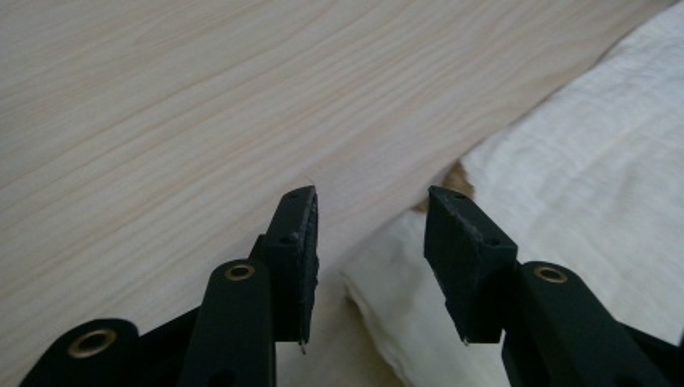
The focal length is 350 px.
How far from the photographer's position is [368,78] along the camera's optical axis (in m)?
0.179

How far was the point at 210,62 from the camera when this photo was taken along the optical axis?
18.7cm

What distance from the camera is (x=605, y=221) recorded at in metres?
0.138

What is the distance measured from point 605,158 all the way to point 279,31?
176mm

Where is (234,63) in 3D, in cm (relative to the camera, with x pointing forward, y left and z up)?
(18.6, 5.7, 6.9)

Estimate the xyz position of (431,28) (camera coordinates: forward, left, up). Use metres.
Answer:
(0.198, -0.051, 0.094)

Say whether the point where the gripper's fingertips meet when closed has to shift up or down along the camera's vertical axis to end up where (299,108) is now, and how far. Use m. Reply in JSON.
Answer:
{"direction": "up", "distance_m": 0.049}

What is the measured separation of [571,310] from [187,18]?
0.232 meters

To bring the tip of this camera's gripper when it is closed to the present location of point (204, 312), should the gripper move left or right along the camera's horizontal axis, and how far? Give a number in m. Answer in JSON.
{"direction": "left", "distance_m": 0.033}

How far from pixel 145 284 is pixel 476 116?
0.158m

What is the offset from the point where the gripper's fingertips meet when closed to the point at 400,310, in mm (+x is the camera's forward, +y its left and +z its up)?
(10, -11, -34)

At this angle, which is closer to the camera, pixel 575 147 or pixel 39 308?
pixel 39 308

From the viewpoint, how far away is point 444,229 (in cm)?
9.0

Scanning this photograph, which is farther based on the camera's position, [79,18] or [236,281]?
[79,18]

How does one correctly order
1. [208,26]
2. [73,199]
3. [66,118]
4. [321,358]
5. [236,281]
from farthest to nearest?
1. [208,26]
2. [66,118]
3. [73,199]
4. [321,358]
5. [236,281]

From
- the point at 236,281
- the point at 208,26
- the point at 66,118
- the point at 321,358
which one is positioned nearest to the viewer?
the point at 236,281

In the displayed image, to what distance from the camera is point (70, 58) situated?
19.0 cm

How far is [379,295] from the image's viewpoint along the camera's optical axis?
0.413 feet

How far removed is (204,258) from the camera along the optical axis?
134mm

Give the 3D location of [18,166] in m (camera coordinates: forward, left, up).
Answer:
(0.156, 0.145, 0.012)

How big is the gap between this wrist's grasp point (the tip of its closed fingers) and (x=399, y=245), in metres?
0.028

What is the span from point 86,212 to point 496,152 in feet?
0.580

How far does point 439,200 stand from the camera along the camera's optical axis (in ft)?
0.306

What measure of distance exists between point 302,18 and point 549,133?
147mm

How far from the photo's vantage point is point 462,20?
0.201 m

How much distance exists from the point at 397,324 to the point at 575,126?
0.409ft

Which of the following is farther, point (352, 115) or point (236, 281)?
point (352, 115)
